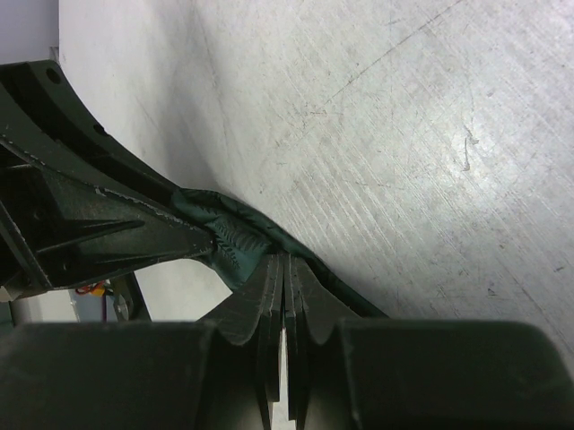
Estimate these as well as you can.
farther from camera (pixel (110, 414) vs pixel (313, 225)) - pixel (313, 225)
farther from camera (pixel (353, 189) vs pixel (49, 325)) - pixel (353, 189)
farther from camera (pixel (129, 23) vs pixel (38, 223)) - pixel (129, 23)
